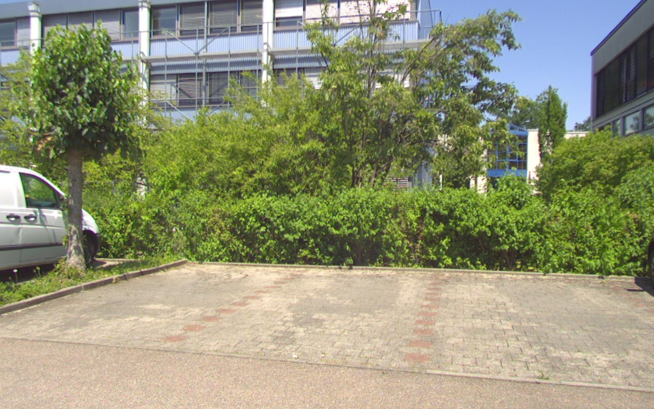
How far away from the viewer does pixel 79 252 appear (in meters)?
7.95

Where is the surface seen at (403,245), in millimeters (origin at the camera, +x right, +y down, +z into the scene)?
(1369, 720, 9510)

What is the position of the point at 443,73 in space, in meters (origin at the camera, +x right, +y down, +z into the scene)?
(2.83, -3.07, 12.63)

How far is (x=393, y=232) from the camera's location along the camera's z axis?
9568mm

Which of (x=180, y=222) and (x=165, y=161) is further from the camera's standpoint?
(x=165, y=161)

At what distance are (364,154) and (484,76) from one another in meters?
3.75

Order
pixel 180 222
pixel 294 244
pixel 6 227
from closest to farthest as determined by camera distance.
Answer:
pixel 6 227
pixel 294 244
pixel 180 222

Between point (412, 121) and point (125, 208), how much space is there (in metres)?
7.15

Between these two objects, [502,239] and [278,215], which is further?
[278,215]

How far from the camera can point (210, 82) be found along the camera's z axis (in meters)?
23.1

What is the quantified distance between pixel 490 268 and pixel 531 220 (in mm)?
1167

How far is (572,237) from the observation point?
903 cm

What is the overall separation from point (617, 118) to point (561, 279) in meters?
21.5

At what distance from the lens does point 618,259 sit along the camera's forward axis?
8.58 meters

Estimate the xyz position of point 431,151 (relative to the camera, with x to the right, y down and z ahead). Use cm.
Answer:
(239, -118, 1193)

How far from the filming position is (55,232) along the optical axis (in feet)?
29.4

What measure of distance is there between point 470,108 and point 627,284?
17.0 feet

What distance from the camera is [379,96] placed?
33.0 ft

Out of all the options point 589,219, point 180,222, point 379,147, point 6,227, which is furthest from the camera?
point 379,147

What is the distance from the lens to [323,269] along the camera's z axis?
31.4 ft

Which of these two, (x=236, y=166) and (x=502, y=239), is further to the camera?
(x=236, y=166)

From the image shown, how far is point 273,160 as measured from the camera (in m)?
10.3

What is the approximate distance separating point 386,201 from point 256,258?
3.01m
